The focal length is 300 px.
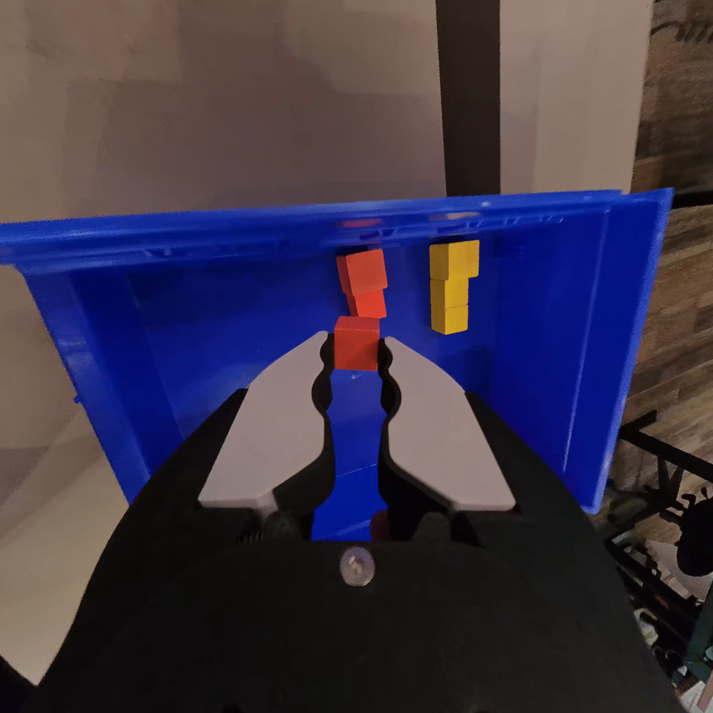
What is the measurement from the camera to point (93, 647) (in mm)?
44

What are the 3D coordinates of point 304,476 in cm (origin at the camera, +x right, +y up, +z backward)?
(-1.2, -2.8, -6.9)

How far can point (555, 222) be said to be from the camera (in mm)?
197

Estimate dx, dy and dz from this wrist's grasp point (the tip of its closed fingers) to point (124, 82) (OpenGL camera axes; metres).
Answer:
(-0.116, 0.129, -0.004)

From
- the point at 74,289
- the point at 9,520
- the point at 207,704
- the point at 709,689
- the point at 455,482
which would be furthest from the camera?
the point at 709,689

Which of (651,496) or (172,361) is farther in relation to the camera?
(651,496)

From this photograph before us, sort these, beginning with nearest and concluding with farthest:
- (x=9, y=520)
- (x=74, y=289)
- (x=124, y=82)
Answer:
(x=74, y=289)
(x=124, y=82)
(x=9, y=520)

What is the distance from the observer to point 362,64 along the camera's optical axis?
17.8 cm

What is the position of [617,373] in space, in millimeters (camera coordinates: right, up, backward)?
(161, -10, -185)

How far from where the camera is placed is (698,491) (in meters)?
2.349

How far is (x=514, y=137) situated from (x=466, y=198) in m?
0.165

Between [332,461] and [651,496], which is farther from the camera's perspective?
[651,496]

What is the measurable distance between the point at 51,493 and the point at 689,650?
270.1 cm

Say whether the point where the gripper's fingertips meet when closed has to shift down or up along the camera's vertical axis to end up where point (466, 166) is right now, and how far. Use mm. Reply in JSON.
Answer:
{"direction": "up", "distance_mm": 130}

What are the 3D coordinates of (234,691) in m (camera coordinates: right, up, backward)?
(-0.016, -0.043, -0.038)

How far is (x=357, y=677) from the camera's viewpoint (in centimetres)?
3.9

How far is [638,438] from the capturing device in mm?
1752

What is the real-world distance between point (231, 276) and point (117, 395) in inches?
3.52

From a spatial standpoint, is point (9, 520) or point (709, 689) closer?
point (9, 520)

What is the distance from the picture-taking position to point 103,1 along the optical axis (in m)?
0.139

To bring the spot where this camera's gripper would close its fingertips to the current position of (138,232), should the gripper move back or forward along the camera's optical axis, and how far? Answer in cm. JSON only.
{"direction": "back", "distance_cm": 5.7}

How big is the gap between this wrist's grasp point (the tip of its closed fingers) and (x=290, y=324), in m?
0.081

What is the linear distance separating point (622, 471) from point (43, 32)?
9.345 ft

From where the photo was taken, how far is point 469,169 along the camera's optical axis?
218 mm

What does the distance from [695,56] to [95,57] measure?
2118mm

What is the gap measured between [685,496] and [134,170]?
2.742m

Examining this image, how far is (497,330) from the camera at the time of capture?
265mm
